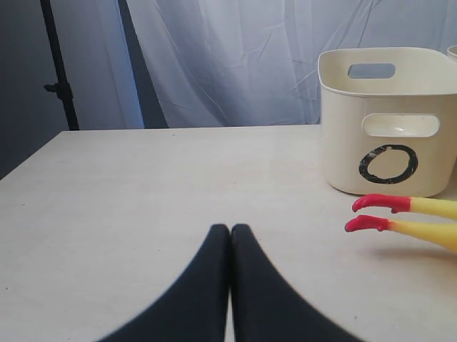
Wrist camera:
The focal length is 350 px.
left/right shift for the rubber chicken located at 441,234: 208 millimeters to the right
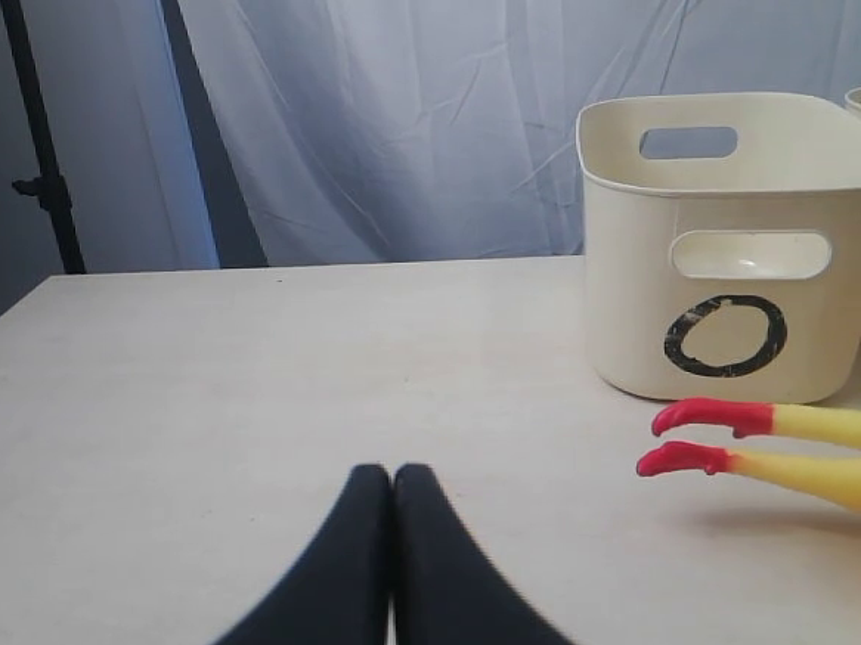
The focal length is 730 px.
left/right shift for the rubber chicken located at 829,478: 209 millimeters to the right
